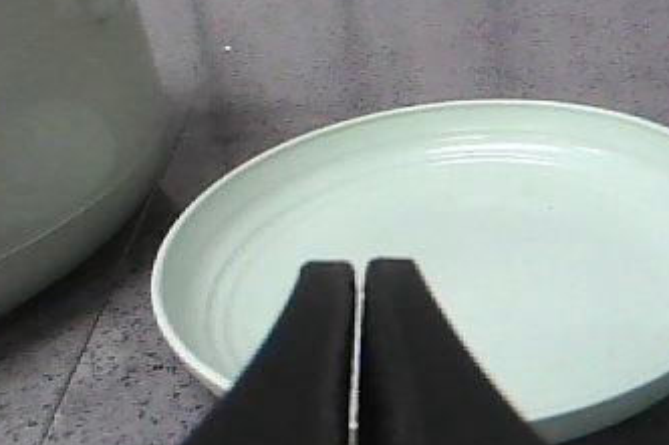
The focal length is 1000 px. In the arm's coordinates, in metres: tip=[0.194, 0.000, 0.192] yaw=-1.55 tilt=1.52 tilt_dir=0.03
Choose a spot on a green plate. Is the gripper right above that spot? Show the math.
Green plate: at (474, 236)
Going straight down, the gripper lands: below the image
Offset right in the image ≈ 0.030 m
Offset up in the image ≈ 0.213 m
Image right, in the arm's axes = (cos(yaw), sin(yaw)) = (cos(-1.55), sin(-1.55)) = (0.021, -1.000)
Image up, in the arm's axes = (-sin(yaw), cos(yaw)) = (1.000, 0.021)
Move = offset right × image right + offset up × image up = 0.030 × (0.021, -1.000) + 0.213 × (1.000, 0.021) = (0.214, -0.026) m
New position = tip + move = (0.194, 0.000) + (0.214, -0.026) = (0.408, -0.026) m
Length of the move = √(0.214² + (-0.026)²) = 0.216 m
Lined up (within 0.02 m)? 0.216 ≥ 0.02, so no
